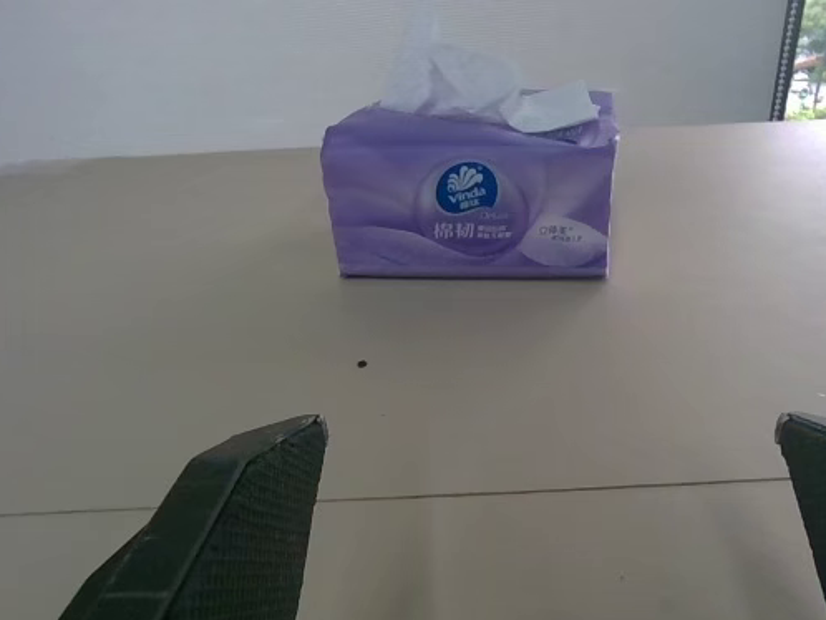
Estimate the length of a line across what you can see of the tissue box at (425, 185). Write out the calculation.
Physical size ≈ 11.3 cm
Edge pixels: (325, 185), (611, 185)
Size in the image = 611 - 325 = 286 px
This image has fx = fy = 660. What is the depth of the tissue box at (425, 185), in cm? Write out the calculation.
Distance = focal length * physical size / size in the image = 660 * 11.3 / 286 = 26.1 cm
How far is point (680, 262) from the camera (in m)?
0.303
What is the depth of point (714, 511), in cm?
16.1
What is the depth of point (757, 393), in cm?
20.5
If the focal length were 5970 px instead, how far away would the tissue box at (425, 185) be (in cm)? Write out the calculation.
Distance = focal length * physical size / size in the image = 5970 * 11.3 / 286 = 235.9 cm
